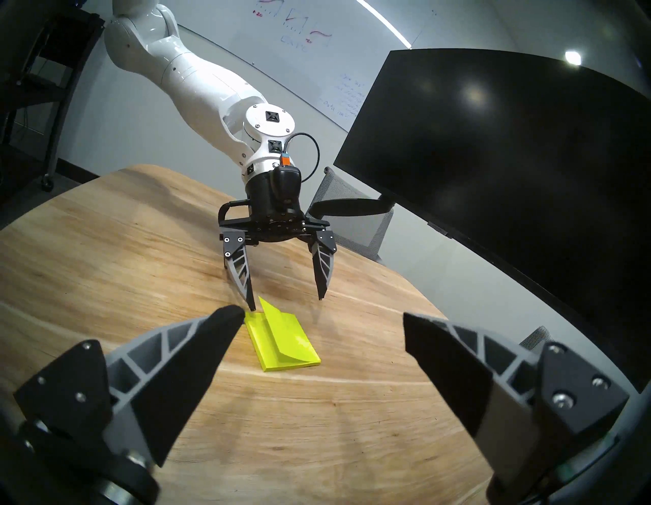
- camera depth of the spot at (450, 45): 69.7 inches
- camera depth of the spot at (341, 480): 6.8 inches
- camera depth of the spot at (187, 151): 62.9 inches
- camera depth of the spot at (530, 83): 12.9 inches
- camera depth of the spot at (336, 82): 65.8 inches
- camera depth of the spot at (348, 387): 11.0 inches
